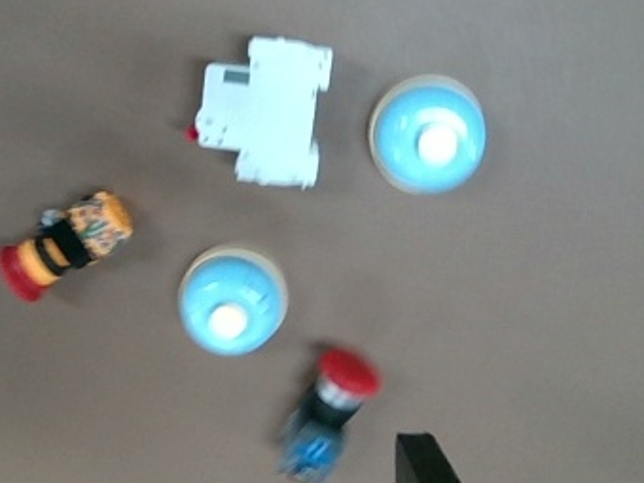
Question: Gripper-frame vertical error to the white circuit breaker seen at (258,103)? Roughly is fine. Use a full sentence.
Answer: The up/down move of the end effector in its own frame that lines it up with the white circuit breaker seen at (258,103) is 7 cm up.

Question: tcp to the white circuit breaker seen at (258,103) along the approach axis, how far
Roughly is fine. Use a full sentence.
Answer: To be level with the white circuit breaker seen at (258,103), the gripper must still advance 24 cm.

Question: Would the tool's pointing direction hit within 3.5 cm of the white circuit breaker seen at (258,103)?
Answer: nope

